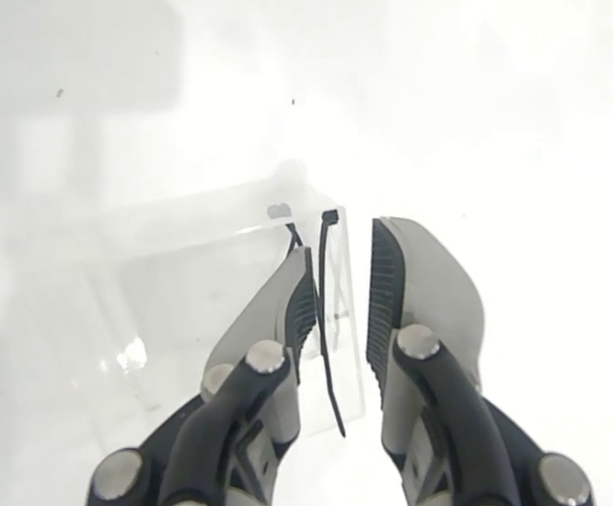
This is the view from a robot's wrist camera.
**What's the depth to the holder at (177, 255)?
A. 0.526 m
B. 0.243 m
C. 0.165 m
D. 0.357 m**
C

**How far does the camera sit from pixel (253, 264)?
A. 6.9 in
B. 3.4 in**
A

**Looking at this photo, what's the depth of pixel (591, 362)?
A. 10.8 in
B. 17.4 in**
A

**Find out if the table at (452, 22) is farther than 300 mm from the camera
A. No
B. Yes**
A

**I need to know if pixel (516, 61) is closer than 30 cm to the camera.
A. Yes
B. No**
A

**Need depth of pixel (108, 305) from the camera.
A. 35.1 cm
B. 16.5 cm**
B

